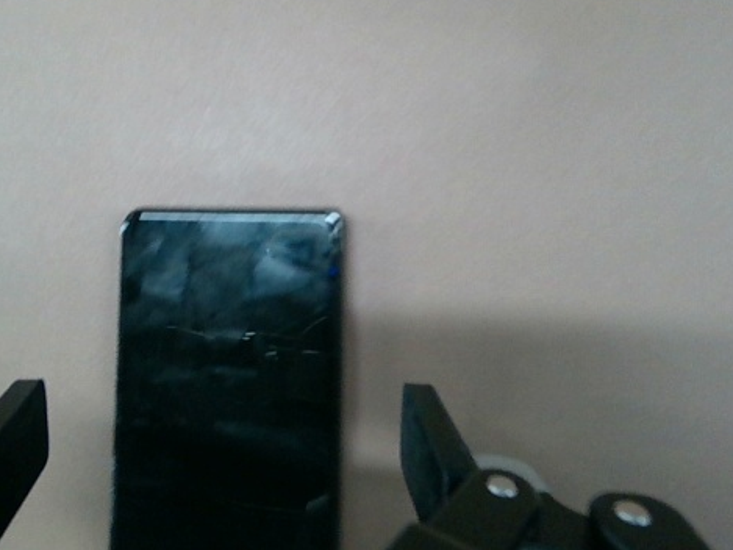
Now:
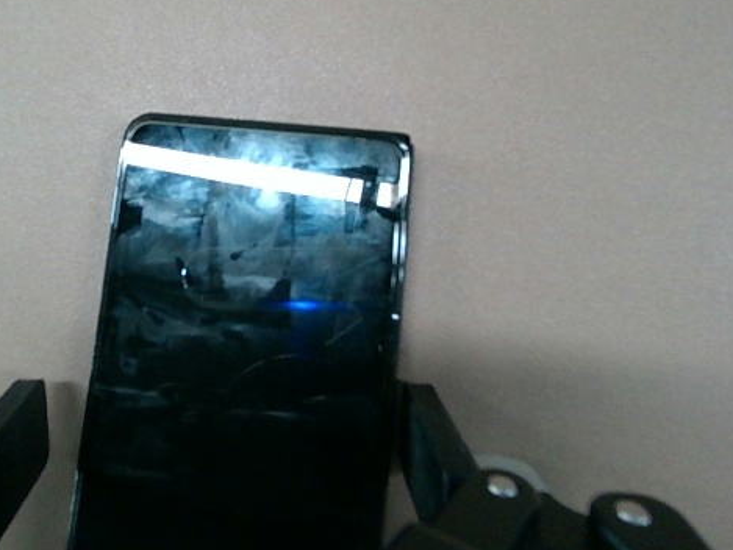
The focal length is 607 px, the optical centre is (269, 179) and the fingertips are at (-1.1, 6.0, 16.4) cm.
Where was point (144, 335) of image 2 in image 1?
[150, 379]
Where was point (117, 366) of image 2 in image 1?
[133, 399]
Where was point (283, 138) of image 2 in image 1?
[242, 222]
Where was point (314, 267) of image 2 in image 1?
[272, 320]
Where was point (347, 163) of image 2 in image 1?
[292, 237]
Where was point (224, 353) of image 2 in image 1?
[209, 392]
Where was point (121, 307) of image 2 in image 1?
[131, 359]
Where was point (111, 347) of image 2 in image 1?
[127, 389]
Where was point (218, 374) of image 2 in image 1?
[206, 408]
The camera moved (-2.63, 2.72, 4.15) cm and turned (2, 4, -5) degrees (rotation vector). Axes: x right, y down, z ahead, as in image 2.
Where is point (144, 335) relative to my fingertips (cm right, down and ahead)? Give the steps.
Same point in image 1: (150, 379)
Lens distortion: small
Without the rotation = (150, 379) rotated by (-2, -4, 5) degrees = (85, 393)
Parallax in x = 85 − 144 = -59 px
Pixels from centre = 85 − 269 = -184 px
Depth = (focal length × move right − pixels from centre × move ahead) / parallax = (607 × (-2.63) − (-184) × 4.15) / (-59) = (-1596.41 − (-763.6)) / (-59) = -832.81 / (-59) = 14.1 cm
Right of the camera = (x − centre x) × depth / focal length = (144 − 269) × 14.1 / 607 = -2.9 cm
Down from the camera = (y − centre y) × depth / focal length = (335 − 179) × 14.1 / 607 = 3.6 cm
From the fingertips = (right, down, depth) − fingertips = (-2.9, 3.6, 14.1) − (-1.1, 6.0, 16.4) = (-1.8, -2.4, -2.3) cm
If I closed now, would that point be between the fingertips? no
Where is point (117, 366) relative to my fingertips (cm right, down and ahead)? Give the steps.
Same point in image 1: (133, 399)
Lens distortion: small
Without the rotation = (133, 399) rotated by (-2, -4, 5) degrees = (65, 413)
Parallax in x = 65 − 117 = -52 px
Pixels from centre = 65 − 269 = -204 px
Depth = (focal length × move right − pixels from centre × move ahead) / parallax = (607 × (-2.63) − (-204) × 4.15) / (-52) = (-1596.41 − (-846.6)) / (-52) = -749.81 / (-52) = 14.4 cm
Right of the camera = (x − centre x) × depth / focal length = (117 − 269) × 14.4 / 607 = -3.6 cm
Down from the camera = (y − centre y) × depth / focal length = (366 − 179) × 14.4 / 607 = 4.4 cm
From the fingertips = (right, down, depth) − fingertips = (-3.6, 4.4, 14.4) − (-1.1, 6.0, 16.4) = (-2.5, -1.6, -2.0) cm
If I closed now, would that point be between the fingertips? maybe
